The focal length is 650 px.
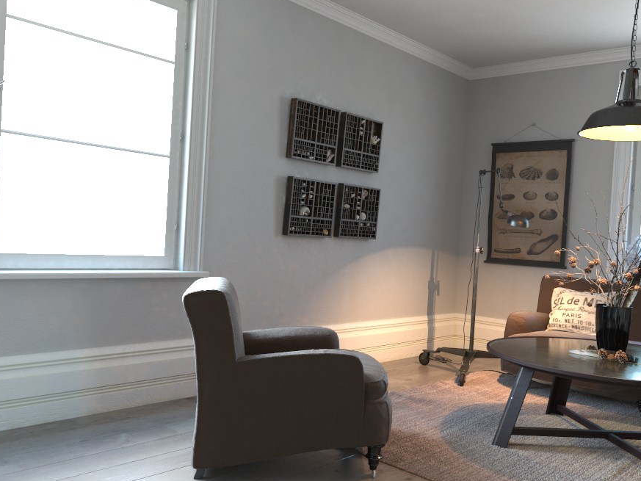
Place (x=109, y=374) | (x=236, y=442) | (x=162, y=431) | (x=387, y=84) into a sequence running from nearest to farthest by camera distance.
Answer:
(x=236, y=442), (x=162, y=431), (x=109, y=374), (x=387, y=84)

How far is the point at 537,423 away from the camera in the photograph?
3765 millimetres

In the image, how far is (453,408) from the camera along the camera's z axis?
155 inches

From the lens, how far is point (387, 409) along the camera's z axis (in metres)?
2.81

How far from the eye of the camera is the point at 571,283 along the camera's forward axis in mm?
5055

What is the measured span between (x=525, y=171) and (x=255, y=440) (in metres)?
4.16

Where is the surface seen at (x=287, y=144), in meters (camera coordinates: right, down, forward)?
(-0.23, -0.67, 4.58)

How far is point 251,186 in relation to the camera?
436 centimetres

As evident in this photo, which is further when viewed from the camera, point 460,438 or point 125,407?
point 125,407

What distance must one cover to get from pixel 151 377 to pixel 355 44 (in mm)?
2945

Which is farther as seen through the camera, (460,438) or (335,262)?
(335,262)

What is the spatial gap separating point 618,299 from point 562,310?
1.52 meters

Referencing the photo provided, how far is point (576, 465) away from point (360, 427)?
1132mm

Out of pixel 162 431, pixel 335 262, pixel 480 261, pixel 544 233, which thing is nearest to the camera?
pixel 162 431

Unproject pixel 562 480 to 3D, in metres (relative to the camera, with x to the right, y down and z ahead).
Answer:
(1.07, 1.07, 2.86)

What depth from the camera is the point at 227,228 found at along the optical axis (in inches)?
166

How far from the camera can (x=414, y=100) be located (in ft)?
18.8

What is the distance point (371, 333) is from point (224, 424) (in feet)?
9.27

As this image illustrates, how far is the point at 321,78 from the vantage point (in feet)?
15.8

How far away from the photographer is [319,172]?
4853 millimetres

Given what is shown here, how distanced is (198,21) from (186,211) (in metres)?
1.15

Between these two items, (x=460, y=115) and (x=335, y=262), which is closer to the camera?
(x=335, y=262)

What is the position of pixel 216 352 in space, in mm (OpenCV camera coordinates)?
(-422, 458, 2657)
